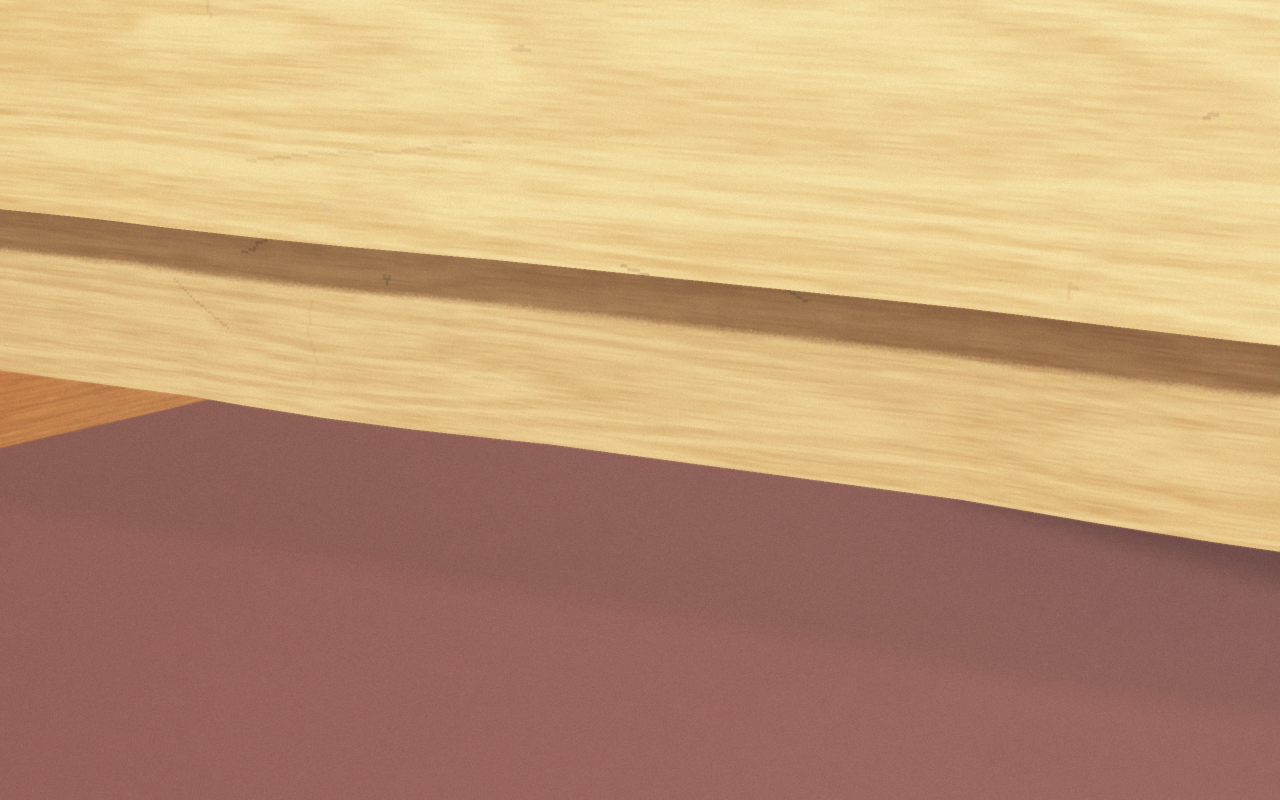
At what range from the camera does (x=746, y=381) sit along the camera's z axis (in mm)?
237

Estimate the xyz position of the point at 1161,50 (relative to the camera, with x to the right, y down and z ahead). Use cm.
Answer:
(6.0, -4.0, 18.8)

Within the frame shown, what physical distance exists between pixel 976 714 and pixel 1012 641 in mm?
44

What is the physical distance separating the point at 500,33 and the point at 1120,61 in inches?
3.05

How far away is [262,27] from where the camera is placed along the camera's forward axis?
22.3cm

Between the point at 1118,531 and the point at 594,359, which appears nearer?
the point at 594,359

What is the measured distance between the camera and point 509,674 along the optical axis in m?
0.41

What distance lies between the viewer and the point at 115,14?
0.23 m

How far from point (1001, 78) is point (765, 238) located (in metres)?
0.04

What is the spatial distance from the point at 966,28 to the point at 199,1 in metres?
0.10

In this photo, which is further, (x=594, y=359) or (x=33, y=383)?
(x=33, y=383)

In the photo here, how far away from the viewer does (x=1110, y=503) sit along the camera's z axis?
22.4 cm

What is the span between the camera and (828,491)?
21.36 inches

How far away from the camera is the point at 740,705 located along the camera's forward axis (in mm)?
402

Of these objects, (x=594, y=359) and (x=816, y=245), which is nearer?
(x=816, y=245)

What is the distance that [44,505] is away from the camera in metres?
0.51

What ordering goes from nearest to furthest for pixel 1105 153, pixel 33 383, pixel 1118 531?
pixel 1105 153 → pixel 1118 531 → pixel 33 383

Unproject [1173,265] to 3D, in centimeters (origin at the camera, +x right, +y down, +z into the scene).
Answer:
(6.3, -1.6, 19.3)

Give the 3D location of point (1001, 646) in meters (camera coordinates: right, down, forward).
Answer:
(0.096, 0.065, 0.437)

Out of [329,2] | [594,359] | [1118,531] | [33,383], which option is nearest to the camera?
[329,2]

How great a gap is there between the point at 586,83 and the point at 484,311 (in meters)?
0.05

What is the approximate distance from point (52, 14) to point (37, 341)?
0.204ft

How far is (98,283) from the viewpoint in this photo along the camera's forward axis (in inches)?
10.47
